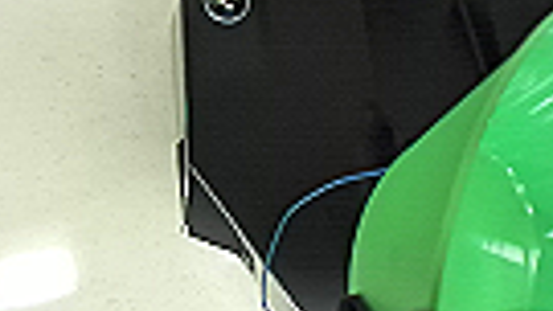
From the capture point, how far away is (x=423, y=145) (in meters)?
0.14

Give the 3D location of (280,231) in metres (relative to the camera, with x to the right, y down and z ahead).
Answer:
(0.005, 0.079, 0.390)

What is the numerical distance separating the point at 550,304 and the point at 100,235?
68.4 cm

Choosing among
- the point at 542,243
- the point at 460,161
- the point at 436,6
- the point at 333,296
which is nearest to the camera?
the point at 460,161

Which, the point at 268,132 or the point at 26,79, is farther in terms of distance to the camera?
the point at 26,79

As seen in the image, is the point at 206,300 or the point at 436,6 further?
the point at 206,300

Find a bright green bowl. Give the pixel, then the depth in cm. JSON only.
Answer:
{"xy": [534, 186], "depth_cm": 18.0}

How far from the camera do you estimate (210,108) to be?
0.41 metres

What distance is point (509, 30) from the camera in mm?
486

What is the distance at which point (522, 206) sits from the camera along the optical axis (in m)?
0.18

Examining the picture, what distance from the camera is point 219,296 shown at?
0.70 m

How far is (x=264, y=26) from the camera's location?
43.9 cm

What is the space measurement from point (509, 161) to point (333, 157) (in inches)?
9.38

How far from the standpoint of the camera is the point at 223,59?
0.43 meters

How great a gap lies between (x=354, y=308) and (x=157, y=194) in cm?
62.2

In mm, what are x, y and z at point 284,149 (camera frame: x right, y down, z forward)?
(10, -7, 410)

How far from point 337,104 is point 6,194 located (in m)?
0.61

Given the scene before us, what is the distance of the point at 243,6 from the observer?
42.9 centimetres
